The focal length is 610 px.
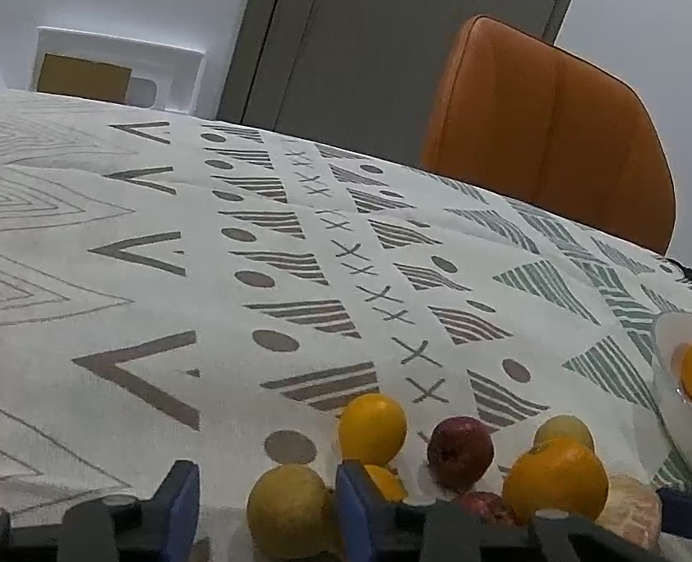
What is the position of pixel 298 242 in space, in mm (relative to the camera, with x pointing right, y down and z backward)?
(-25, -21, -326)

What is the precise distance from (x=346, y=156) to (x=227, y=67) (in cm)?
121.9

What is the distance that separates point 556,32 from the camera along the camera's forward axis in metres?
1.68

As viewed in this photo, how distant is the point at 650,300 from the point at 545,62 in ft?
1.54

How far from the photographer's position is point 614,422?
282 mm

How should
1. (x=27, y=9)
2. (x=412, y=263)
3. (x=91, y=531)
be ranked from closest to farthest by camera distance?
(x=91, y=531), (x=412, y=263), (x=27, y=9)

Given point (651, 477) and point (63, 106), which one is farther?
point (63, 106)

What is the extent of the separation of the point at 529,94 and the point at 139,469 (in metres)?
0.76

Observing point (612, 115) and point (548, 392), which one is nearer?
point (548, 392)

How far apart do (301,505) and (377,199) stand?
0.28m

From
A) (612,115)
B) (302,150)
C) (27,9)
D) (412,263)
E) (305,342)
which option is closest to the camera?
(305,342)

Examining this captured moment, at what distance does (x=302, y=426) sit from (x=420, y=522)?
0.11 metres

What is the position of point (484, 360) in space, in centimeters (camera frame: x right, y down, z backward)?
(6.5, 3.6, -28.0)

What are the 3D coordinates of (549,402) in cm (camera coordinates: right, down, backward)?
(9.8, 5.6, -27.7)

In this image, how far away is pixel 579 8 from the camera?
1584mm

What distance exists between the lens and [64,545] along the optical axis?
7.5 cm

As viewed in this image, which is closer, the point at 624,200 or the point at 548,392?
the point at 548,392

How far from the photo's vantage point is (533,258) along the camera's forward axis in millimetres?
422

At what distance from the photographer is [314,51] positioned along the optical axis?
62.35 inches

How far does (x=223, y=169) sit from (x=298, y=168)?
62mm

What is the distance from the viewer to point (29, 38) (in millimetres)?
1378

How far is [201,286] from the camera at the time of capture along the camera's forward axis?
25.3 centimetres

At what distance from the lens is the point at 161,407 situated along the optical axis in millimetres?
188
